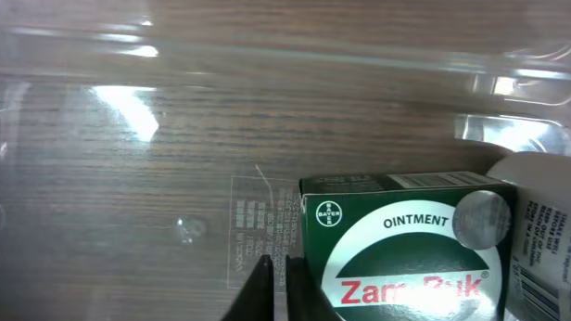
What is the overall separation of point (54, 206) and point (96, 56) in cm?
6.5

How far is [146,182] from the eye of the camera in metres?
0.122

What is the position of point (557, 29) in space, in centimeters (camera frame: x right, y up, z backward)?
(9.8, 4.7, -10.6)

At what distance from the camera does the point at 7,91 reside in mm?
117

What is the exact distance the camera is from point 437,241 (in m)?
0.085

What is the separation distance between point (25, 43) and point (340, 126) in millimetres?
124

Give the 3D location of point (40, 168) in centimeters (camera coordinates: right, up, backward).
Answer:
(-10.0, -0.3, -12.2)

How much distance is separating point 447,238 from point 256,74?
0.274ft

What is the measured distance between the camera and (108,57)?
0.371 feet

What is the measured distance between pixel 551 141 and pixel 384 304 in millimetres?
92

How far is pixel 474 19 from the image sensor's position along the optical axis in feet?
0.349

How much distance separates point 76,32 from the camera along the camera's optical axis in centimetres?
11.2

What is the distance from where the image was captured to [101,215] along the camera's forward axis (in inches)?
4.92

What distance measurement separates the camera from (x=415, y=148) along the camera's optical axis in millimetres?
116

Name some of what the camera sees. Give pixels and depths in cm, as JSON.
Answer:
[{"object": "green Zam-Buk ointment box", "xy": [400, 248], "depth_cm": 8.4}, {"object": "container floor", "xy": [133, 132], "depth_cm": 11.8}]

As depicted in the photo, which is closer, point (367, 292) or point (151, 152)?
point (367, 292)

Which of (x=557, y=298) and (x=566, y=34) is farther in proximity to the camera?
(x=566, y=34)
